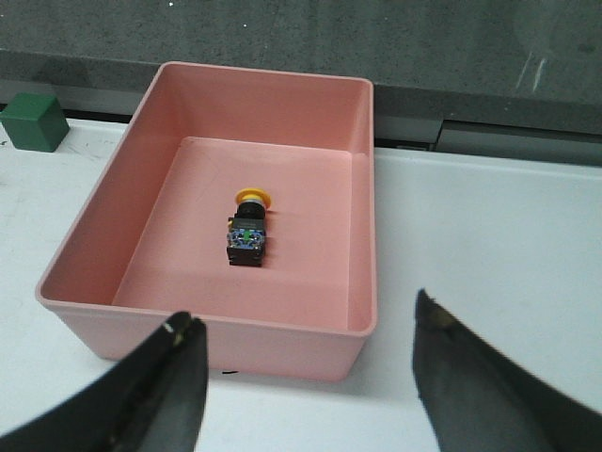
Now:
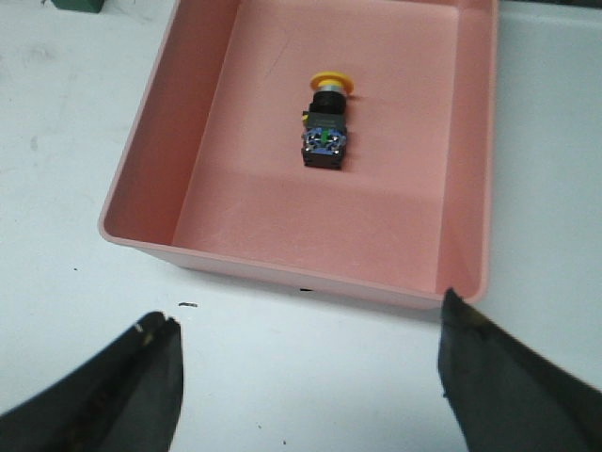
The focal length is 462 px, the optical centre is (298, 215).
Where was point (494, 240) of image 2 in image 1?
[394, 319]
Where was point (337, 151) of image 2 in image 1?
[257, 247]
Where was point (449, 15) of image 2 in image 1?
[344, 157]
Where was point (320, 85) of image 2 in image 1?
[243, 199]
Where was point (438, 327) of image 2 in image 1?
[353, 398]
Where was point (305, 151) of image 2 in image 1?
[229, 248]
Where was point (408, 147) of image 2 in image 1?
[318, 248]
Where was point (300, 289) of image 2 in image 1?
[223, 372]
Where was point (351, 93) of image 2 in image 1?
[269, 208]
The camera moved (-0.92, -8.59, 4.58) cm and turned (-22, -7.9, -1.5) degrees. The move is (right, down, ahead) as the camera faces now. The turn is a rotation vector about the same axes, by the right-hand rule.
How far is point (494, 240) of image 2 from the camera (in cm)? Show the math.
Same point in image 1: (394, 319)
Lens distortion: small
Without the rotation = (394, 319) rotated by (22, 7.9, 1.5) degrees = (461, 143)
Disparity in y = 143 - 240 = -97 px
Pixels from centre = 143 - 215 = -72 px
Depth = (focal length * move down - pixels from centre * move ahead) / disparity = (462 * (-8.59) - (-72) * 4.58) / (-97) = (-3968.58 - (-329.76)) / (-97) = -3638.82 / (-97) = 37.5 cm
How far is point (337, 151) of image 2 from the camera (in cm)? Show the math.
Same point in image 1: (257, 247)
Lens distortion: small
Without the rotation = (257, 247) rotated by (22, 7.9, 1.5) degrees = (323, 64)
Disparity in y = 64 - 151 = -87 px
Pixels from centre = 64 - 215 = -151 px
Depth = (focal length * move down - pixels from centre * move ahead) / disparity = (462 * (-8.59) - (-151) * 4.58) / (-87) = (-3968.58 - (-691.58)) / (-87) = -3277 / (-87) = 37.7 cm
